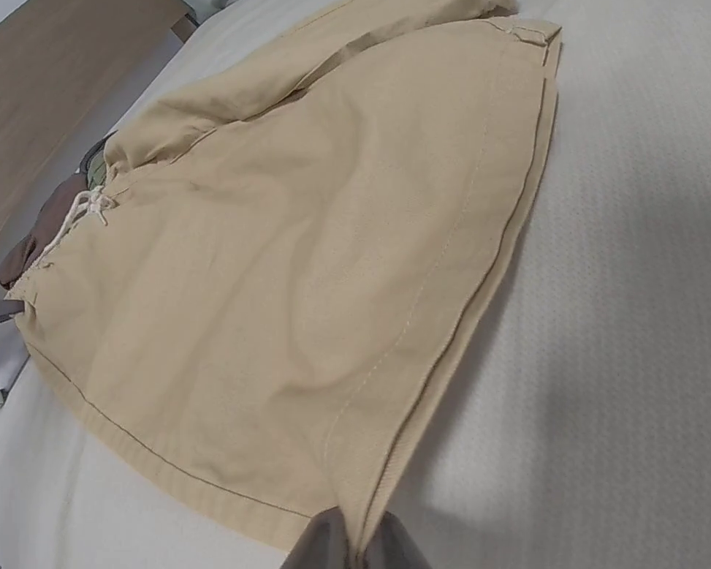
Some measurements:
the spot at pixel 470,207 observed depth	0.118 meters
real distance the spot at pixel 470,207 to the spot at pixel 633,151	0.062 meters
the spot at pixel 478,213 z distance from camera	0.116 meters
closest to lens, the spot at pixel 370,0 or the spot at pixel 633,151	the spot at pixel 633,151
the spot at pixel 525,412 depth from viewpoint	0.091 meters
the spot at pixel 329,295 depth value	0.128 meters
